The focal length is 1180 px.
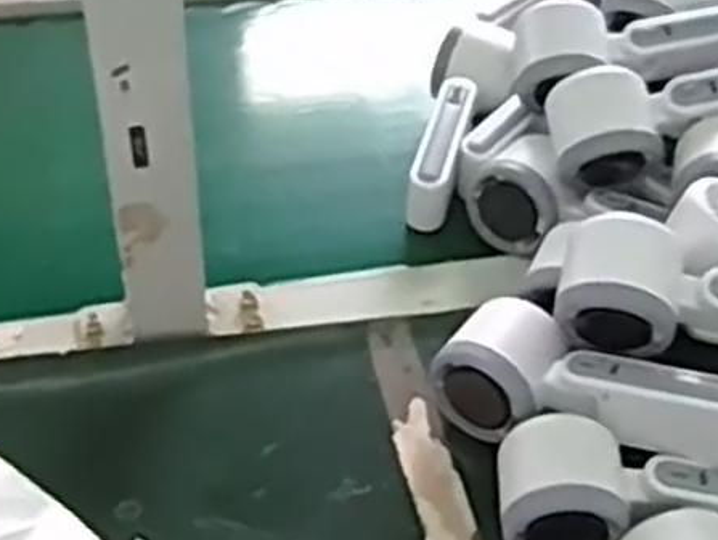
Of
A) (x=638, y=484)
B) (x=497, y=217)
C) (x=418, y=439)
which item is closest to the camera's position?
(x=638, y=484)

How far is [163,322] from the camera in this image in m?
0.625

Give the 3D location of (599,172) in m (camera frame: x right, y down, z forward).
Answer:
(0.138, -0.055, 0.671)

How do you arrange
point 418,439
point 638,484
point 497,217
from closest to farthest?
point 638,484, point 418,439, point 497,217

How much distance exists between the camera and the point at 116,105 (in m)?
0.520

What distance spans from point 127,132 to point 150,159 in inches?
0.82

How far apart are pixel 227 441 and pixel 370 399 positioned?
0.079 metres

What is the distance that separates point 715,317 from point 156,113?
0.281 m

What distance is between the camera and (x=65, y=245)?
1055 millimetres

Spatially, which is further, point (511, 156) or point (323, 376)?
point (511, 156)

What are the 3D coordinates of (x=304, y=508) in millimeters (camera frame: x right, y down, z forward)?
(-26, 115, 572)

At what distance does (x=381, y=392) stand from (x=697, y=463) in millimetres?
167

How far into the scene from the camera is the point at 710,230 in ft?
1.908

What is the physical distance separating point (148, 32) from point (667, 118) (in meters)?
0.305

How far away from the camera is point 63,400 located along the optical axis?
586 mm

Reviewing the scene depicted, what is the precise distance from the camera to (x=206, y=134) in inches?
31.73

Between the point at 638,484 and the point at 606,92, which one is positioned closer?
the point at 638,484

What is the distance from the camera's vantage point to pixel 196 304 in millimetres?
628

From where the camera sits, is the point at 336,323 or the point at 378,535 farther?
the point at 336,323

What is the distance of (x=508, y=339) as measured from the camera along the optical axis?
1.931 feet

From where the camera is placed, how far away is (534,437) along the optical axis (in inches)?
21.90

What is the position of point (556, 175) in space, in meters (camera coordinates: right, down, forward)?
(0.114, -0.054, 0.679)

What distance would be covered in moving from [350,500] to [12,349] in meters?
0.198
